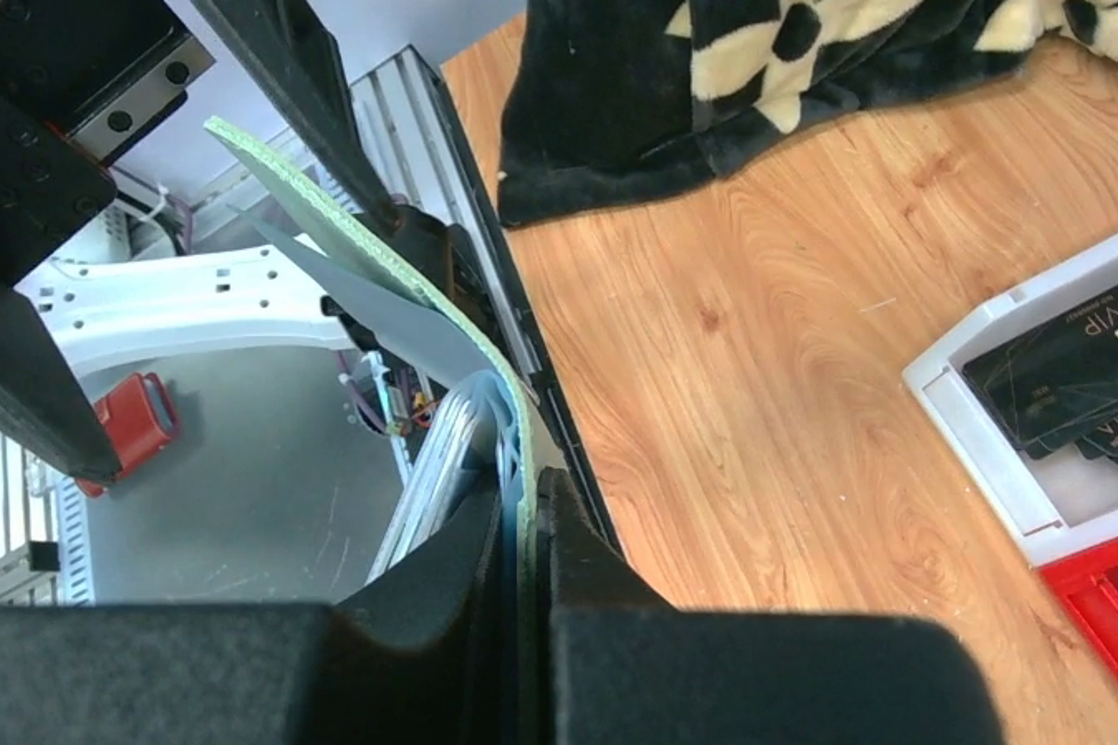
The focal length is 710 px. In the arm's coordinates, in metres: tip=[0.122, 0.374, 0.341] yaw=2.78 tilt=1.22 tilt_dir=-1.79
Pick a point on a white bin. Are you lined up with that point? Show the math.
White bin: at (1069, 504)
Where the gripper would land if it went straight down: (529, 486)
Error right in the picture ≈ 0.176 m
Error up in the picture ≈ 0.035 m, ignoring height (the point only appears below the landing spot because of the viewpoint)
Picture right, in the arm's axes = (cos(yaw), sin(yaw)) = (cos(2.78), sin(2.78)) = (-0.935, 0.354)
Picture up, in the arm's axes = (-sin(yaw), cos(yaw)) = (-0.354, -0.935)
Move = error right × picture right + error up × picture up = 0.176 × (-0.935, 0.354) + 0.035 × (-0.354, -0.935) = (-0.177, 0.030) m
New position = tip + move = (0.122, 0.374) + (-0.177, 0.030) = (-0.055, 0.404) m
Distance to move = √((-0.177)² + 0.030²) = 0.180 m
Lined up (within 0.02 m)? 0.180 ≥ 0.02, so no
